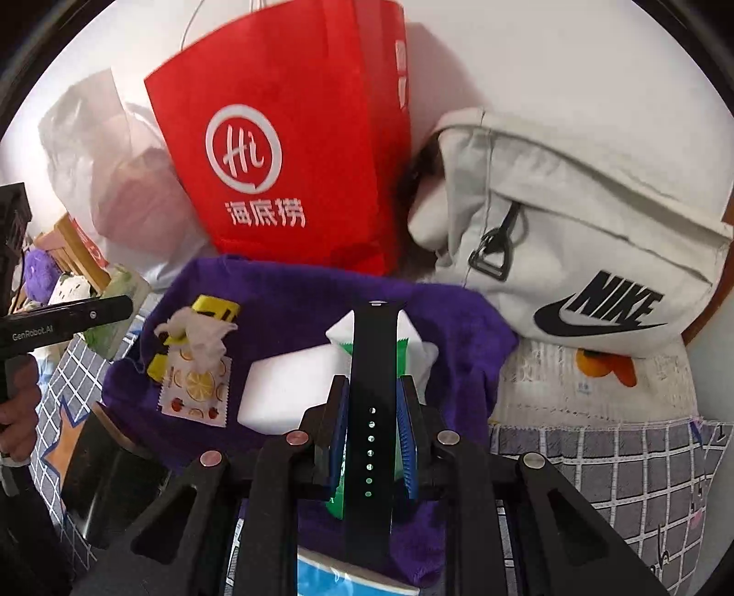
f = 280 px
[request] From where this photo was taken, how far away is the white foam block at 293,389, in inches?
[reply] 6.3 inches
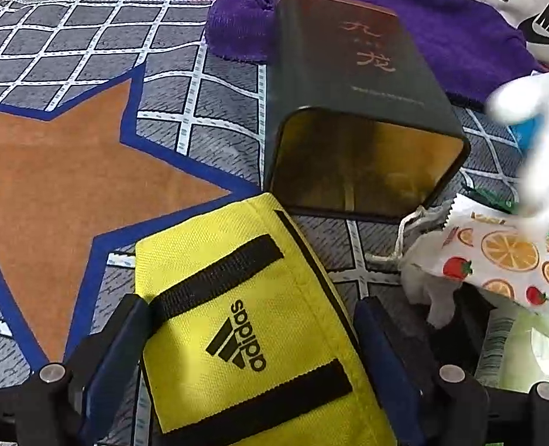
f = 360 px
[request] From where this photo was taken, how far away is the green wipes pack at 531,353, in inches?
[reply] 4.4 inches
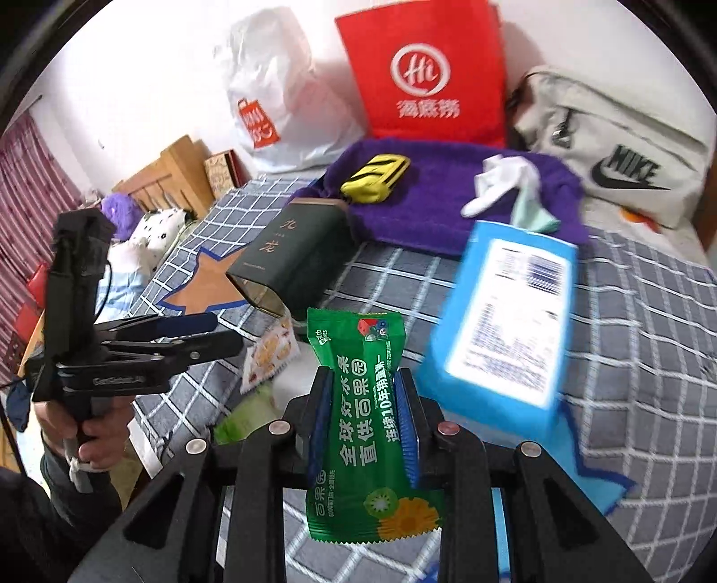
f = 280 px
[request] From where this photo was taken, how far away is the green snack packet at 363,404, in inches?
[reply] 4.3 inches
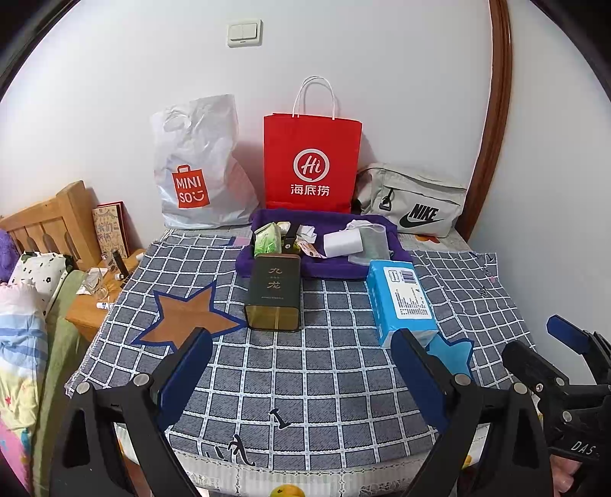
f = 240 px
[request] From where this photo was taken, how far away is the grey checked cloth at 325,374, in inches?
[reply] 12.0 inches
